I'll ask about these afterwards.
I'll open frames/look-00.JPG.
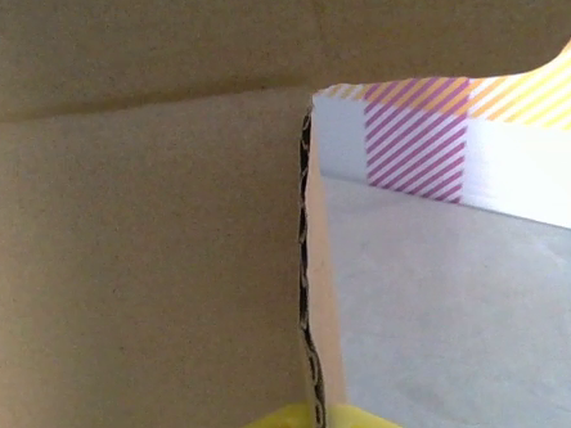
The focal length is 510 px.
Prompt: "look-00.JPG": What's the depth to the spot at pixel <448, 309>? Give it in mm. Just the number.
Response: 329

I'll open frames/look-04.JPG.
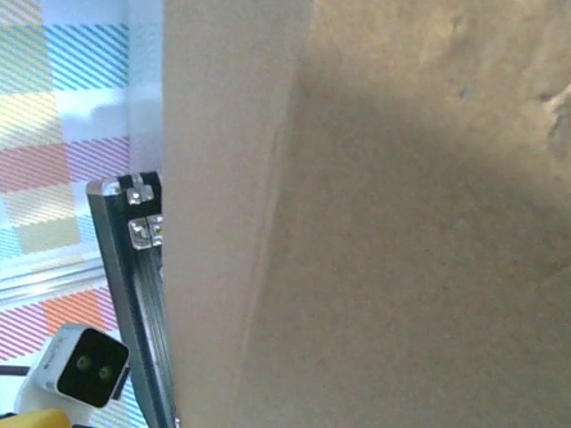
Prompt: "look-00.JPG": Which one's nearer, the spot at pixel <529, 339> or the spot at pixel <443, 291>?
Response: spot at pixel <529, 339>

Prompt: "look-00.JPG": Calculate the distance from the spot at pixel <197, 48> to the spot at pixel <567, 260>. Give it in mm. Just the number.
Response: 334

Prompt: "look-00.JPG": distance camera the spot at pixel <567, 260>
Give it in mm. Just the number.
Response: 344

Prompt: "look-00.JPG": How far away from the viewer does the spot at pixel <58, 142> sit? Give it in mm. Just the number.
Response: 116

